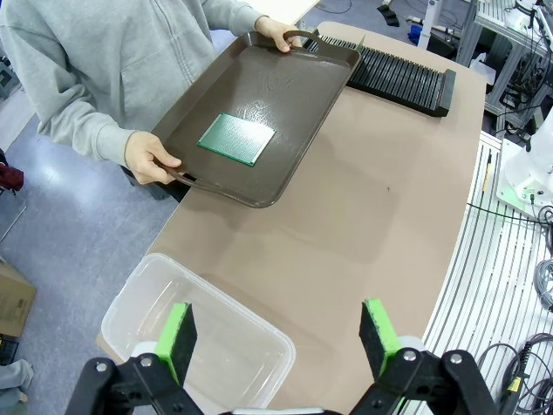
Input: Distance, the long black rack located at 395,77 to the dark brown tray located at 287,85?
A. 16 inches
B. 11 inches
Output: A
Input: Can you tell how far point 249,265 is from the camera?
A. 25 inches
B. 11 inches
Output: A
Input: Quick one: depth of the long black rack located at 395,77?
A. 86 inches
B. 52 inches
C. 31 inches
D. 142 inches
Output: C
